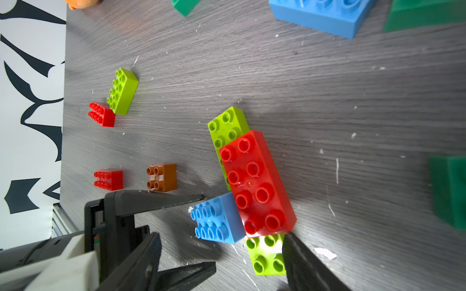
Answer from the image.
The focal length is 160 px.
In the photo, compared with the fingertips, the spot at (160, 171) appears higher.
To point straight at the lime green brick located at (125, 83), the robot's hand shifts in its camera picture up.
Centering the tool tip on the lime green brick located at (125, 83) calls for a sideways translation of 0.160 m left.
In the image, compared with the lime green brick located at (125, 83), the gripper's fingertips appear lower.
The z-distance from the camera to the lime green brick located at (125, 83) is 0.260 m.
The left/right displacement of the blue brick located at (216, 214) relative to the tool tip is 0.007 m left.
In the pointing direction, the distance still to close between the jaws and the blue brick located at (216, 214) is 0.025 m.
